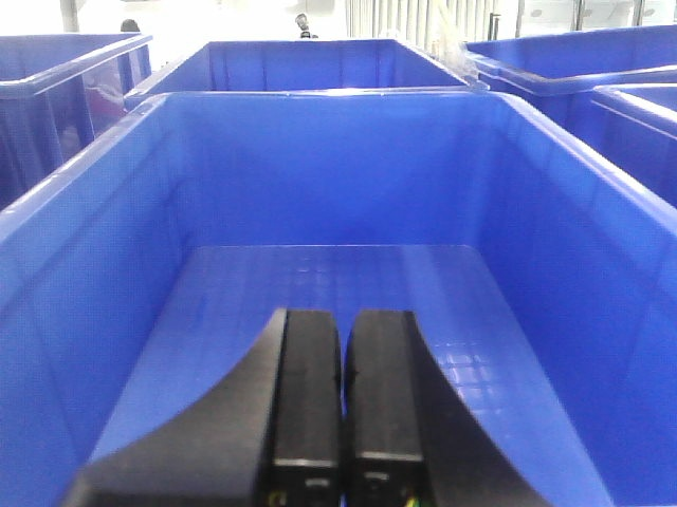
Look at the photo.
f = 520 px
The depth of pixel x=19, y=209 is 250 mm.
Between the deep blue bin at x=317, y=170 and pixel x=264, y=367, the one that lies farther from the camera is the deep blue bin at x=317, y=170.
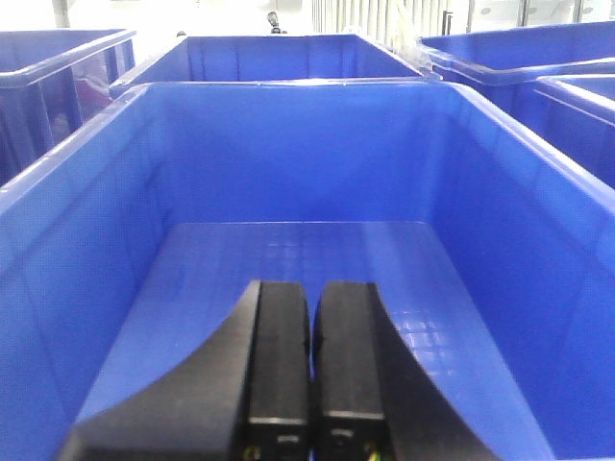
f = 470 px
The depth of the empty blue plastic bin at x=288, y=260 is 473 mm.
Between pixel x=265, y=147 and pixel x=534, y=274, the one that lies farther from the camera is pixel x=265, y=147.
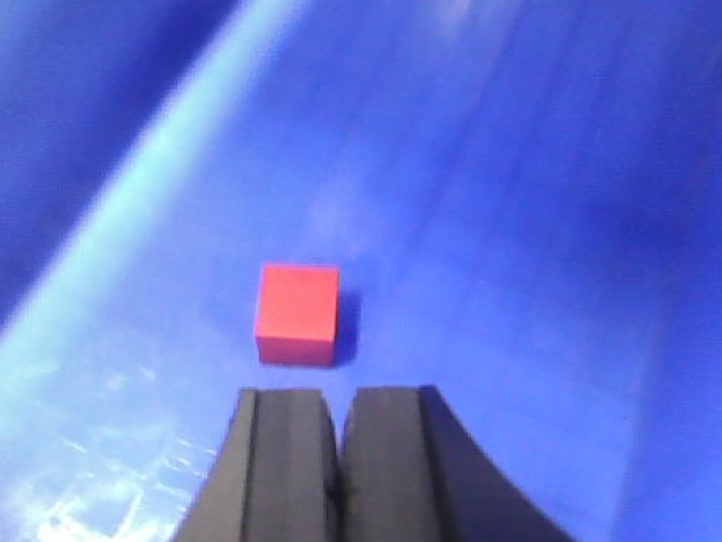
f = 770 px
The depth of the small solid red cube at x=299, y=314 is 348 mm.
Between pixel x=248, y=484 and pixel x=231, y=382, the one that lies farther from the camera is pixel x=231, y=382.
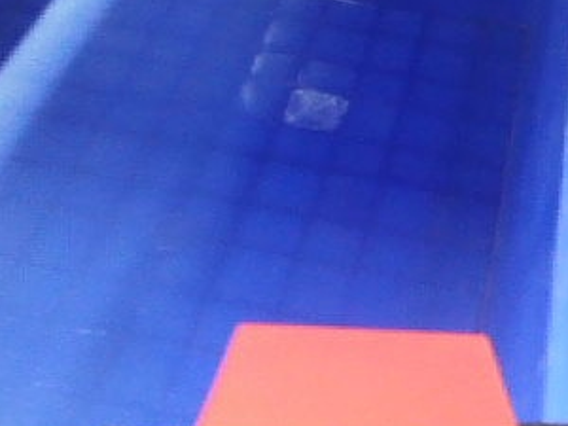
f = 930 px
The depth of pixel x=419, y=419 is 94 mm.
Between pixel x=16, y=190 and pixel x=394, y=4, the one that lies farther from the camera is pixel x=394, y=4.
